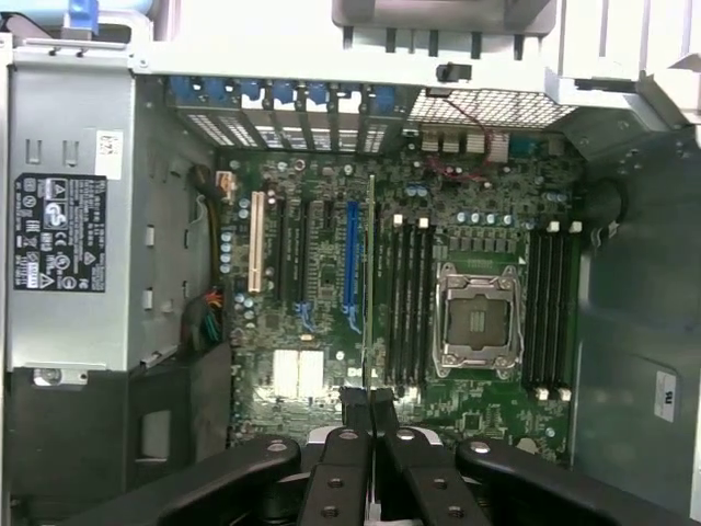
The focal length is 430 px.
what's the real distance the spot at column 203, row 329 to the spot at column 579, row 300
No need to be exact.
About 33 centimetres

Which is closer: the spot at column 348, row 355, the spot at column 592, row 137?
The spot at column 592, row 137

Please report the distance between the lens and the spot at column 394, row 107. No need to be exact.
About 27 centimetres

